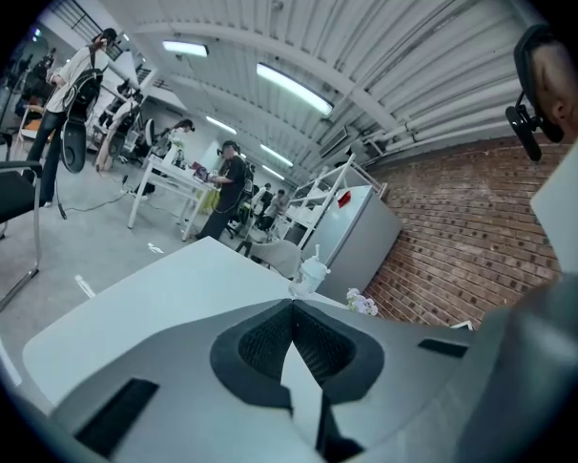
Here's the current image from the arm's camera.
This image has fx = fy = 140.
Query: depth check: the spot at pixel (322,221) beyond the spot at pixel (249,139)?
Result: no
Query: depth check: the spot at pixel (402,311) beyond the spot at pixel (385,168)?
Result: no
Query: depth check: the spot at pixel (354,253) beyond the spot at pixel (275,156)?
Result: no
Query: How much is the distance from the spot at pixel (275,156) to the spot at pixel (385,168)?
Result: 3.54 m
